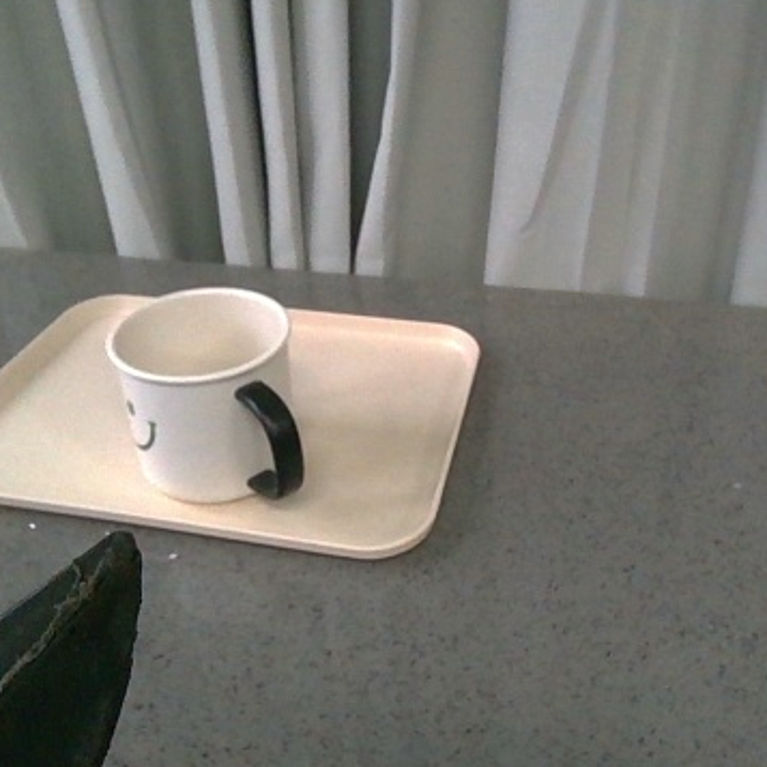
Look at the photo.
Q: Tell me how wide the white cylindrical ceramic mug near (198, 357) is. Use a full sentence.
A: A gripper closing on the white cylindrical ceramic mug near (198, 357) needs an opening of about 3.3 in.
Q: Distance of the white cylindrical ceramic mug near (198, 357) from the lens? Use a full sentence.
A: From the viewpoint of this photo, the white cylindrical ceramic mug near (198, 357) is 19.7 in away.
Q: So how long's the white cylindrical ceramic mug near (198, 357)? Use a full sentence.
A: The estimated length of the white cylindrical ceramic mug near (198, 357) is 4.8 in.
